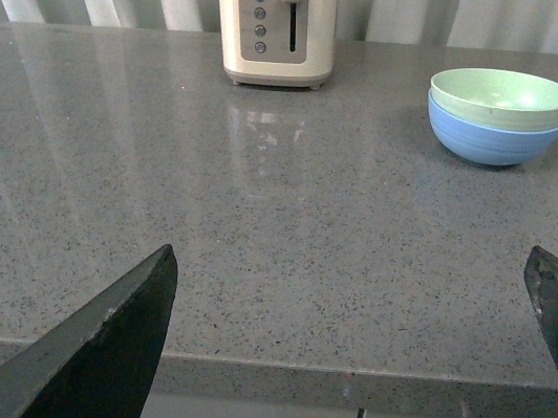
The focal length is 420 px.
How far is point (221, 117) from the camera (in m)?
0.50
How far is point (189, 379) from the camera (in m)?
0.24
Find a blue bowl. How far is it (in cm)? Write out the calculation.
Position in the image: (479, 145)
Edges: (430, 121), (548, 147)
Apparent size = √((548 − 430)² + (147 − 121)²) = 121 px
Actual size ≈ 10.9 cm
Depth = focal length × actual size ÷ apparent size = 420 × 10.9 ÷ 121 = 37.8 cm
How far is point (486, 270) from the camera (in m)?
0.30
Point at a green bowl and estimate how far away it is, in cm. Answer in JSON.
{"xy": [526, 95], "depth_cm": 44.7}
